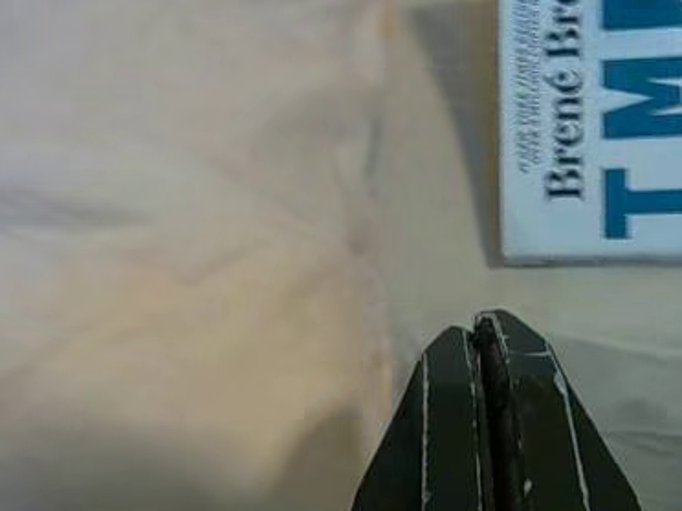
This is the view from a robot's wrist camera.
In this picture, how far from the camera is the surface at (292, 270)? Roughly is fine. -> The estimated depth of the surface at (292, 270) from the camera is 0.18 metres.
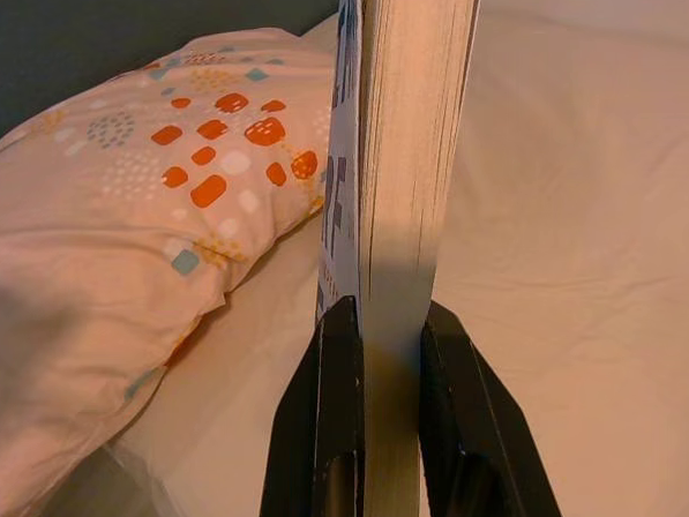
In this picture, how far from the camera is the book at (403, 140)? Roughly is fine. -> The estimated depth of the book at (403, 140) from the camera is 0.08 metres.
